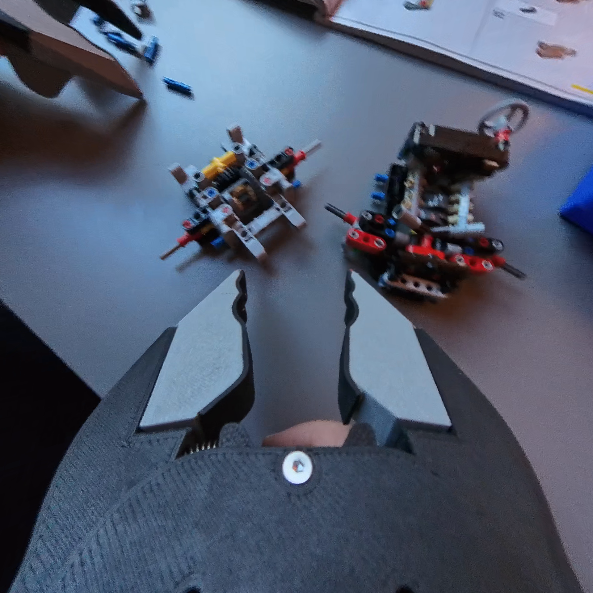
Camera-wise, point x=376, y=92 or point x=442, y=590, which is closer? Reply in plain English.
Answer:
Looking at point x=376, y=92 and point x=442, y=590, what sits nearer the lens is point x=442, y=590.
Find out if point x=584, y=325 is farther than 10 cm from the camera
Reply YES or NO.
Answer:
YES
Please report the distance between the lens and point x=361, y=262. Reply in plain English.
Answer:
In this image, the depth of point x=361, y=262 is roughly 17.4 cm.
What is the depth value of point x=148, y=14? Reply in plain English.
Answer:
The distance between the lens and point x=148, y=14 is 22.3 cm.
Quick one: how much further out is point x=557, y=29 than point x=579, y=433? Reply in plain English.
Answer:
From the viewpoint, point x=557, y=29 is farther than point x=579, y=433 by approximately 6.8 cm.
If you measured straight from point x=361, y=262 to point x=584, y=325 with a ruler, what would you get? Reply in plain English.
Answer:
Point x=361, y=262 and point x=584, y=325 are 15.2 cm apart.
